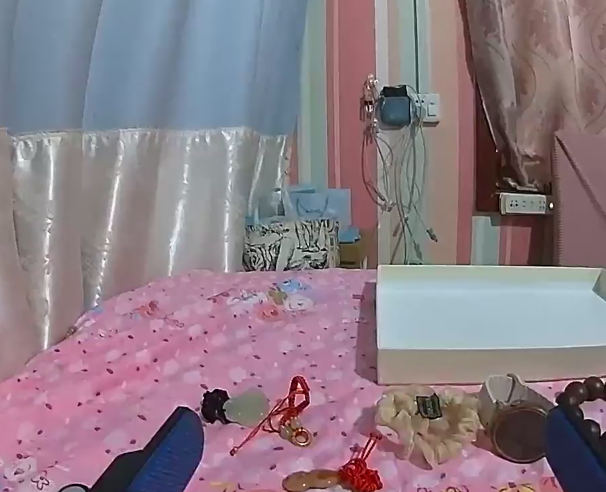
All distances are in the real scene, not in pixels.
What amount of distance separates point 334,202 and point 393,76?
0.426m

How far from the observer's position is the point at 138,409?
269mm

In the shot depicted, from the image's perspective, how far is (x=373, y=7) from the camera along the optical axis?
3.696 feet

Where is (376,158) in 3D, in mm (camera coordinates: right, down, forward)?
(215, -269, 1224)

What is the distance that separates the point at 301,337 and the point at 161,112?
425 millimetres

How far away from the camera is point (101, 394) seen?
0.988ft

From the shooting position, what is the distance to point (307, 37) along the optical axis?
1193 mm

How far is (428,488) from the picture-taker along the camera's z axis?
0.644 ft

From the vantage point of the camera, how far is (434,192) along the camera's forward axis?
1201 mm

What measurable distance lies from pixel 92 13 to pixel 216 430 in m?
0.483

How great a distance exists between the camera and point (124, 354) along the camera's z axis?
1.194 ft

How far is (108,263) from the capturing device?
1.838ft

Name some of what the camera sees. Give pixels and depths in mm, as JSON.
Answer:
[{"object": "white tray", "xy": [537, 366], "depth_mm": 276}, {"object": "red knot tassel", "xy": [333, 474], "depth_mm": 216}]

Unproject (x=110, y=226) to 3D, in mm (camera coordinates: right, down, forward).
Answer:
(-280, -34, 555)

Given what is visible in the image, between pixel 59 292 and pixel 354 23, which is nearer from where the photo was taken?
pixel 59 292

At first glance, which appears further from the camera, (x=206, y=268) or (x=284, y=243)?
(x=284, y=243)

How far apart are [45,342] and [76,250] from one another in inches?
4.72

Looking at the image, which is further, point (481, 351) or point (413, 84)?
point (413, 84)
